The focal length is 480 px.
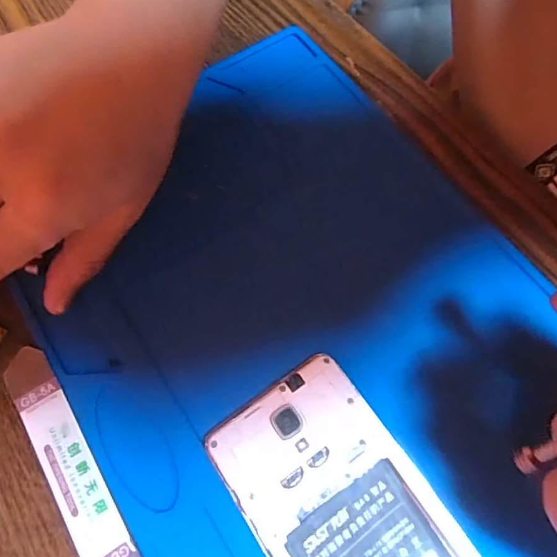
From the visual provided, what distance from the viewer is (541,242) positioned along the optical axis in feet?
0.905

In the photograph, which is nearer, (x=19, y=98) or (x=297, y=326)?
(x=19, y=98)

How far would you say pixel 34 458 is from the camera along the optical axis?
212 millimetres

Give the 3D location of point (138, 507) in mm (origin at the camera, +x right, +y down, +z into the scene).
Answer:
(-61, 94, 214)

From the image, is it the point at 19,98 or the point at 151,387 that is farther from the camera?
the point at 151,387

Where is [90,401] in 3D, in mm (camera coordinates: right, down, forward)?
(-88, 54, 221)

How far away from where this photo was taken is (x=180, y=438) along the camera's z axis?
224 millimetres

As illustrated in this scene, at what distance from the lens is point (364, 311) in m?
0.253

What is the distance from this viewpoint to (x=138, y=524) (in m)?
0.213

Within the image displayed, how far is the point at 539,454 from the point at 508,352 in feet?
0.151

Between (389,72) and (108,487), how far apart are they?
278mm

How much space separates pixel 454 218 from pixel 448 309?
5.0cm

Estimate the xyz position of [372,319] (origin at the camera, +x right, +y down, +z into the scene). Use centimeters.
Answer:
(4.4, 1.7, 25.2)

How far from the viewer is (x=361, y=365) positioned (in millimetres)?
245

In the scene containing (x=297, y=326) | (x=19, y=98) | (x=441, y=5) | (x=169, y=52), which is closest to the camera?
(x=19, y=98)

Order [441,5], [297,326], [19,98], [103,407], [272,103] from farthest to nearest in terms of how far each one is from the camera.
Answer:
[441,5], [272,103], [297,326], [103,407], [19,98]

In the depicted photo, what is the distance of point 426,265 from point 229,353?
11.2 centimetres

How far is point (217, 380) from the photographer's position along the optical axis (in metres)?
0.233

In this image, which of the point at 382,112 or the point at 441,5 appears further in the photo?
the point at 441,5

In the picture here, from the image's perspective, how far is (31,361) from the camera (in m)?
0.218

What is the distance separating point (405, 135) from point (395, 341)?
0.122 meters

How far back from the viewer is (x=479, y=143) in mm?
295
